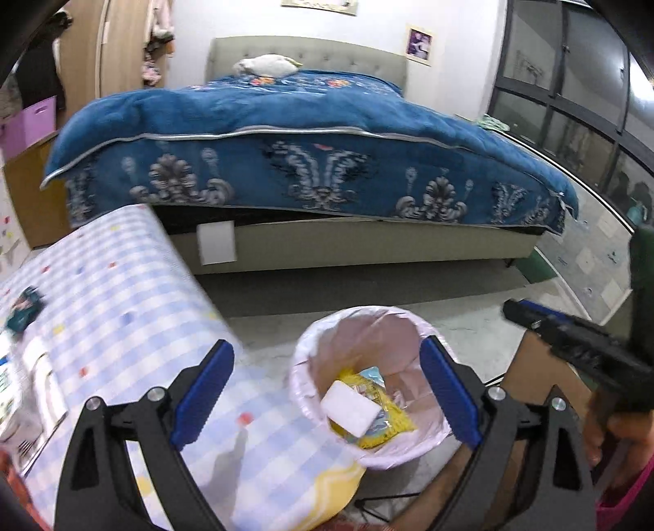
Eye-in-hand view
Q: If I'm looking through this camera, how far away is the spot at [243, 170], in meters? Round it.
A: Approximately 0.43m
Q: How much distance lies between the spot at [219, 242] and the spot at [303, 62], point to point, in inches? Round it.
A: Approximately 82in
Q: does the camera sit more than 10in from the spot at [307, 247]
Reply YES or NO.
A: YES
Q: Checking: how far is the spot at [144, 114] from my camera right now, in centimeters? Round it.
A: Approximately 29cm
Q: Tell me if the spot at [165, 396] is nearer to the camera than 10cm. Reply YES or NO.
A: YES
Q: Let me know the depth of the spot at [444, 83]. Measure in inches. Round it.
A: Approximately 73in
